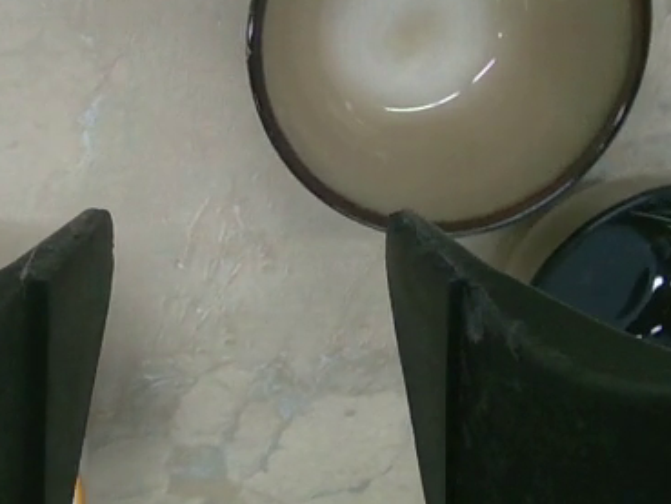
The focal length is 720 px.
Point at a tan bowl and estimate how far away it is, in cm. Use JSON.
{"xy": [450, 13], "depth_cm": 24.9}
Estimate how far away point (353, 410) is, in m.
0.29
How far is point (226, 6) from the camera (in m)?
0.24
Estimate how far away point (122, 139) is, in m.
0.25
